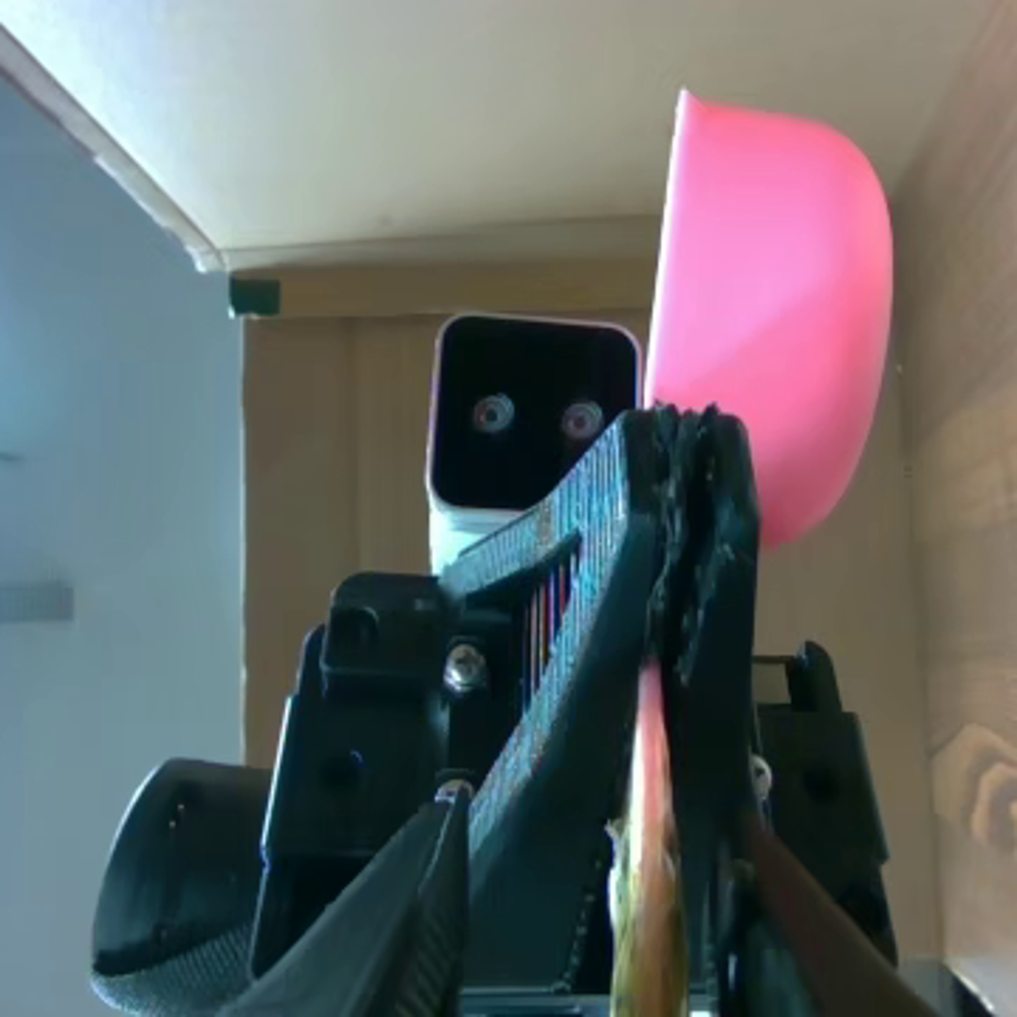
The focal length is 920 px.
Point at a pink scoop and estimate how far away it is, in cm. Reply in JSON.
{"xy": [778, 238], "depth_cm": 12.2}
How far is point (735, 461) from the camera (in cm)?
9.0
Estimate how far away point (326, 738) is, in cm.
15.5
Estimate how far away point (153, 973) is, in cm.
19.6
